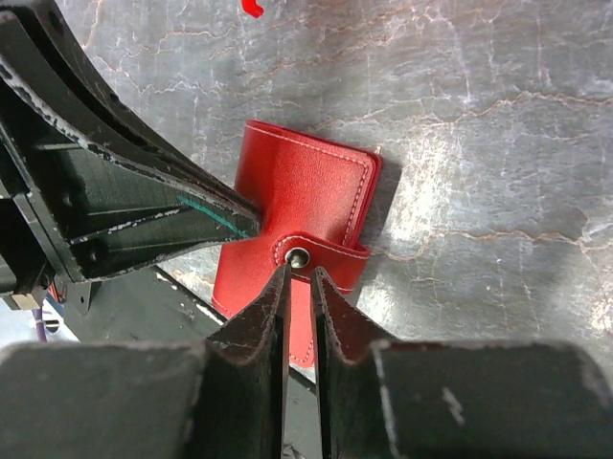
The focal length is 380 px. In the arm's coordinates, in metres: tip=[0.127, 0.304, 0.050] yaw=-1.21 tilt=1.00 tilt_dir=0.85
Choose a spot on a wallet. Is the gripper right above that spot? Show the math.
Wallet: at (309, 184)
Where the gripper would land: (347, 263)
Error right in the image: about -0.008 m
Error up in the image: about 0.037 m
Image right, in the arm's axes = (cos(yaw), sin(yaw)) = (cos(-1.21), sin(-1.21)) = (0.353, -0.936)
Image up, in the arm's axes = (-sin(yaw), cos(yaw)) = (0.936, 0.353)
Move = error right * image right + error up * image up = -0.008 * (0.353, -0.936) + 0.037 * (0.936, 0.353) = (0.032, 0.021) m
Goal = tip + move = (0.127, 0.304) + (0.032, 0.021) = (0.159, 0.325) m
Length of the move = sqrt(0.032^2 + 0.021^2) = 0.038 m
Lined up (within 0.02 m)? 0.038 >= 0.02, so no
